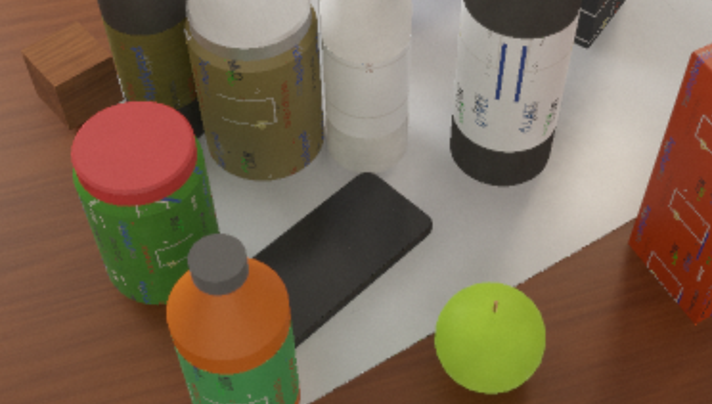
Give me the depth of the cube @ (x=73, y=75).
a: 0.786 m b: 0.361 m
a

What distance separates the phone @ (x=343, y=249) from the cube @ (x=73, y=75)?
a: 0.235 m b: 0.991 m c: 0.482 m d: 2.037 m
a

From this vantage point, how far off is the surface at (x=247, y=113)?
a: 0.721 m b: 0.369 m
a

please estimate depth for the surface at (x=136, y=77)
a: 0.749 m b: 0.411 m
a

How far is it from the surface at (x=75, y=355) over to the jar @ (x=257, y=69)?
a: 0.462 m b: 0.219 m
b

Is the surface at (x=431, y=77) nearer to the camera than the jar @ (x=257, y=69), or the other way round?
a: the jar @ (x=257, y=69) b: the surface at (x=431, y=77)
a

Calculate the distance from the surface at (x=247, y=113) to the surface at (x=544, y=44).
a: 0.112 m b: 0.062 m c: 0.201 m d: 0.034 m
c

